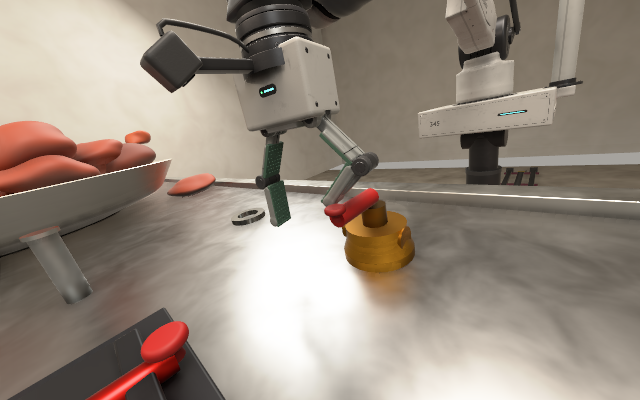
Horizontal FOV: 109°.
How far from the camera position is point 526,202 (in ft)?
0.956

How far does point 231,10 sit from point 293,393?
279 mm

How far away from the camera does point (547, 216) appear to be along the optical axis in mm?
274

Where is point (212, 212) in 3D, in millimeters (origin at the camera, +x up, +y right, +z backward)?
(-31, -270, -576)

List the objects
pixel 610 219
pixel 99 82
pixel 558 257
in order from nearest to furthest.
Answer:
pixel 558 257
pixel 610 219
pixel 99 82

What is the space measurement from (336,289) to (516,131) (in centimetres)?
435.5

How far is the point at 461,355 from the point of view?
0.477ft

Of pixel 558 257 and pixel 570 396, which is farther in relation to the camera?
pixel 558 257

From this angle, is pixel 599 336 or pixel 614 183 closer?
pixel 599 336

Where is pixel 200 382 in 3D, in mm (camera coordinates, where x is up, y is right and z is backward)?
(-103, -67, -130)

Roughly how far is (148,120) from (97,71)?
615 mm

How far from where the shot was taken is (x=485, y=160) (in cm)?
88.6

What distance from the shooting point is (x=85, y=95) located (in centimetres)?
244.9

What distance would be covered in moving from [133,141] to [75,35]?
285.8cm

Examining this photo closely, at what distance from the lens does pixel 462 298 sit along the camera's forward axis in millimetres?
186

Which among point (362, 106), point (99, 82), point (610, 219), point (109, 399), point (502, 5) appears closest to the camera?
point (109, 399)

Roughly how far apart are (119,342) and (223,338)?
7.0 cm

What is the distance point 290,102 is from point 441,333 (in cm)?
20.4

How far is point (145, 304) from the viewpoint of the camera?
262 mm

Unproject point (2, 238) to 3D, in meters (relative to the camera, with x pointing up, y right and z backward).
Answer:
(-0.077, -0.636, -0.461)

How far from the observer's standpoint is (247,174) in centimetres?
387.1

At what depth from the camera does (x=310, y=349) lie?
0.169m

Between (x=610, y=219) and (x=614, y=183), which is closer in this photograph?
(x=610, y=219)
